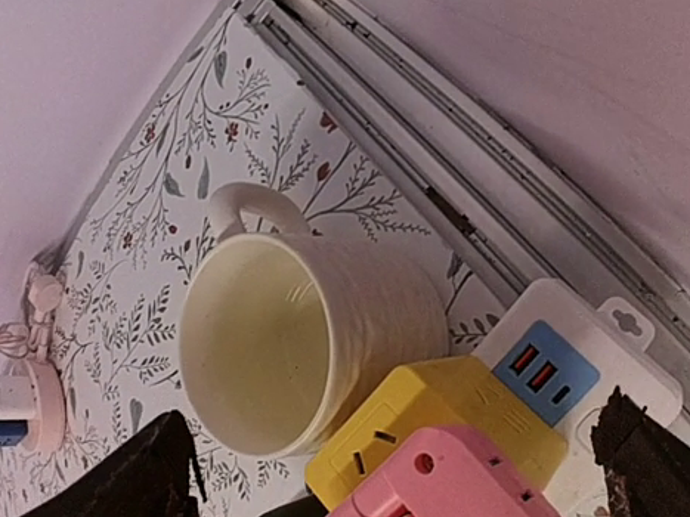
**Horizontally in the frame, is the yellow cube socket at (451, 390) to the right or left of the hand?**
Right.

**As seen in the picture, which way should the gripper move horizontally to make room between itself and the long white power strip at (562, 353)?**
Left.

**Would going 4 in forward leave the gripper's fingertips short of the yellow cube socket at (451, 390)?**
No.

